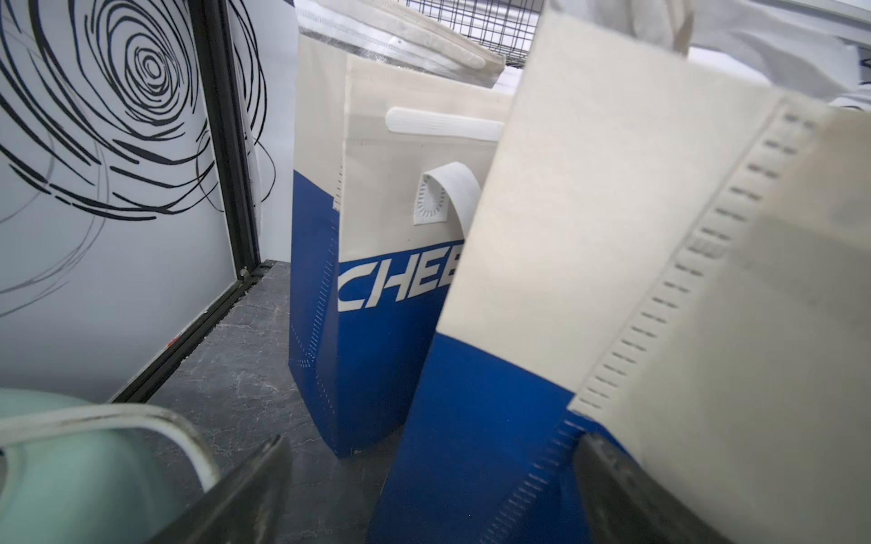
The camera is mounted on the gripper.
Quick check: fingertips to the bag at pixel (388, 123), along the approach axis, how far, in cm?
8.6 centimetres

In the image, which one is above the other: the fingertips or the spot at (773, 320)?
The spot at (773, 320)

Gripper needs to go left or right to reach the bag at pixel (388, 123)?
Left

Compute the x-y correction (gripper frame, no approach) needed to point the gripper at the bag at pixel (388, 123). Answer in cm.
Left by 1.9 centimetres, then up by 8.3 centimetres

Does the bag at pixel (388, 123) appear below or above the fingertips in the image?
Above

